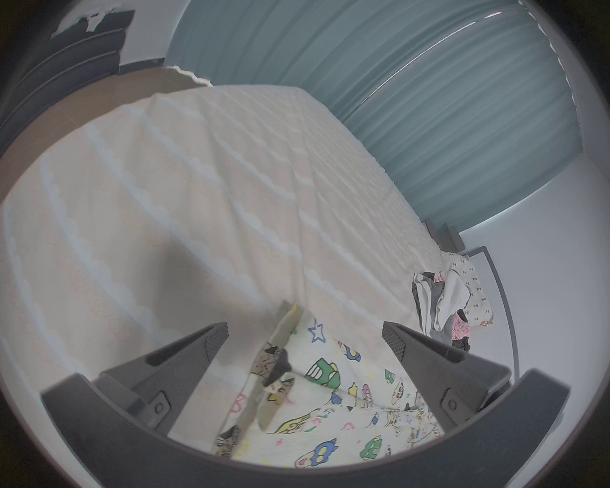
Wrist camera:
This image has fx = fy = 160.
In the real scene, point [210, 157] and point [209, 269] are separated by 6.1 inches, point to point.
The estimated distance from point [232, 224] to point [205, 191] is 2.1 inches.
From where the picture was taken, point [210, 157] is about 7.5 inches away.
The range offset of point [303, 91] beyond point [253, 343] is 22.4 inches.
From the camera's viewpoint, the farther of point [410, 253] and point [209, 269] is point [410, 253].
As the crow flies, point [410, 253] to point [303, 91] is 38.4 inches.
